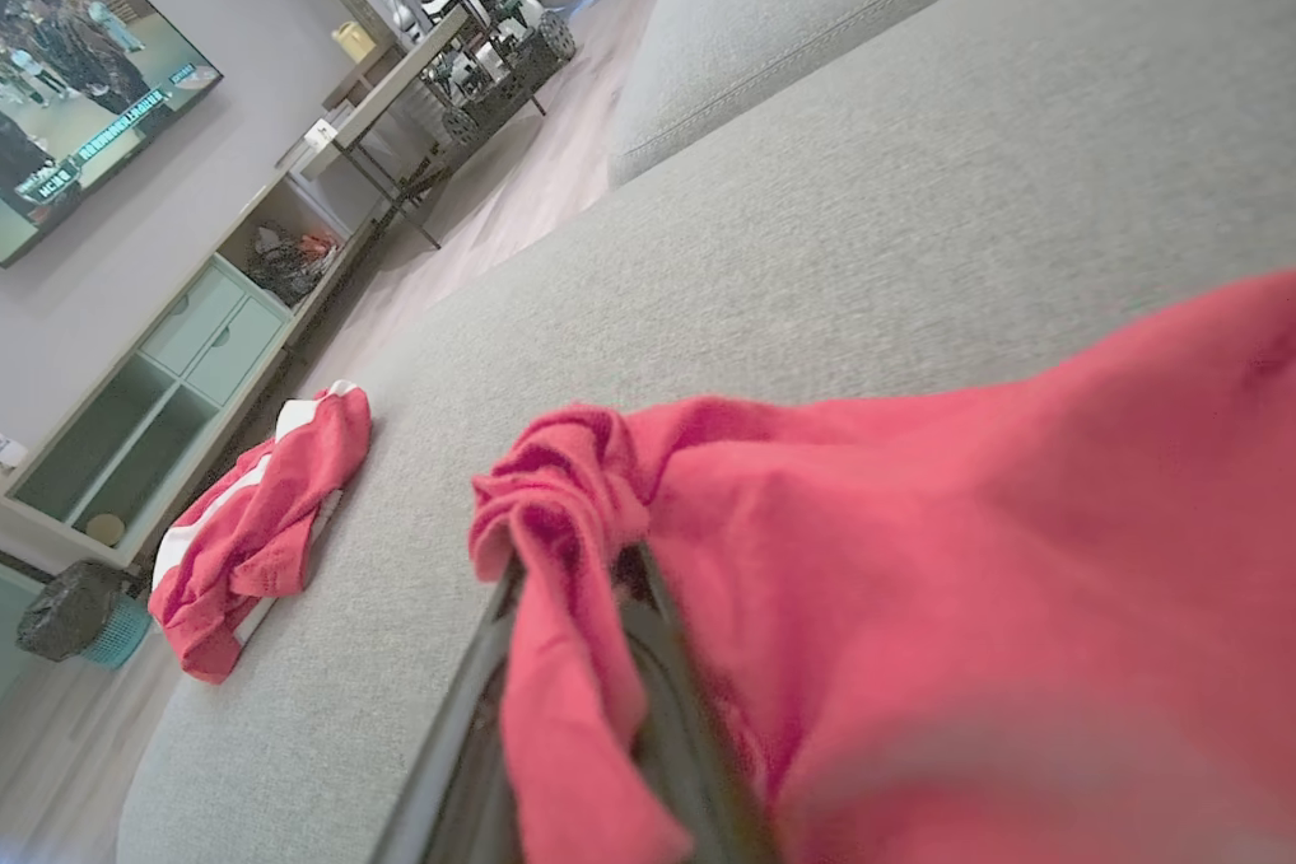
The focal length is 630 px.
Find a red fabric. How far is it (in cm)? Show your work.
Pixel: (239, 568)
Edges: (168, 637), (367, 403)
Apparent span = √((367 - 168)² + (637 - 403)²) = 307 px
True span ≈ 17.3 cm
Distance = focal length × true span / apparent span = 630 × 17.3 / 307 = 35.5 cm
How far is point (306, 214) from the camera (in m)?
2.45
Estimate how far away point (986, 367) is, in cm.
15.1
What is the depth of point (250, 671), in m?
0.34
